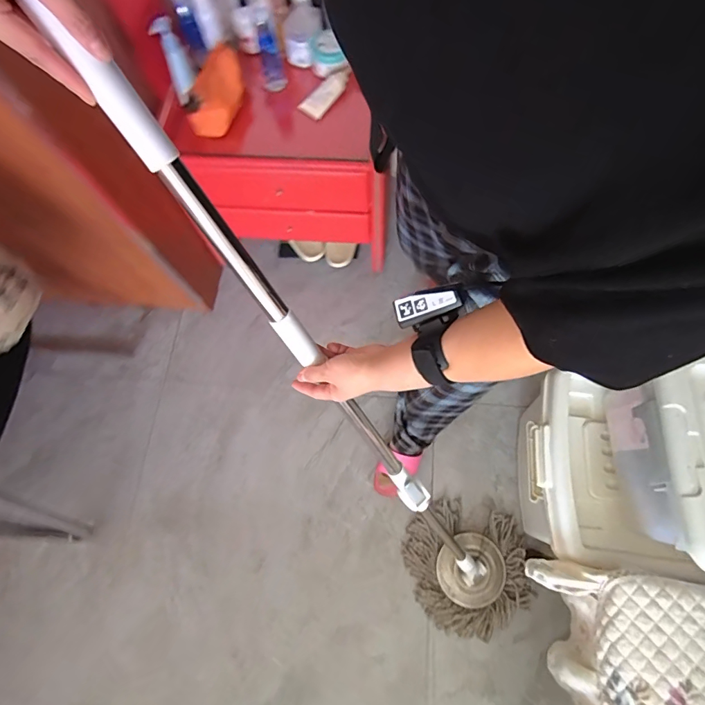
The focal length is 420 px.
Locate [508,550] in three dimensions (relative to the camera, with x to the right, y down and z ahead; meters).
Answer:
(0.377, 0.479, 1.018)

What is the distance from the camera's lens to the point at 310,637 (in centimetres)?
100.1

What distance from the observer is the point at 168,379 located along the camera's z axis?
4.176ft

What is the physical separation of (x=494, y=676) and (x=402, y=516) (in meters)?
0.39

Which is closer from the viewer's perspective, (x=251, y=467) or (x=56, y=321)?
(x=251, y=467)

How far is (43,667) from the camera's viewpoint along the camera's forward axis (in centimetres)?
102.6

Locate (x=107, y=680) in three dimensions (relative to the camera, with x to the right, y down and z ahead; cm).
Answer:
(-58.0, 77.7, 100.0)

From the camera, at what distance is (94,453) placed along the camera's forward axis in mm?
1201

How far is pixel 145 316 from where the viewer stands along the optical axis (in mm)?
1333

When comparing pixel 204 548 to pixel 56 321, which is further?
pixel 56 321

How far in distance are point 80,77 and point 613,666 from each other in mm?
940

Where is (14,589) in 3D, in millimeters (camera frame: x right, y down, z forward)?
(-875, 614, 1092)

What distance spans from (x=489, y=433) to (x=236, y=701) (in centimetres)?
88.5

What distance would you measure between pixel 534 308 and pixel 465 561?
31.83 inches

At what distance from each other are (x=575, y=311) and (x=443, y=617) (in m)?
0.97

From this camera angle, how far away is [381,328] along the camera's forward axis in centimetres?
130.9

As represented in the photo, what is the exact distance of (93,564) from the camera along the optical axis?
3.588ft

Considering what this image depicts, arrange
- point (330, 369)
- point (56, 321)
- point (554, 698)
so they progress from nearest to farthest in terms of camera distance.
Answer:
point (330, 369) → point (554, 698) → point (56, 321)

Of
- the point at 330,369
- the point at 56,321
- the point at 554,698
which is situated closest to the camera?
the point at 330,369

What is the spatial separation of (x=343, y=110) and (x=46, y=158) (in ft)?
2.20

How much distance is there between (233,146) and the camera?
1.04 m

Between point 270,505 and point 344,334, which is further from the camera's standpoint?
point 344,334

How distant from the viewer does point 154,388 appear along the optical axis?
4.144 feet
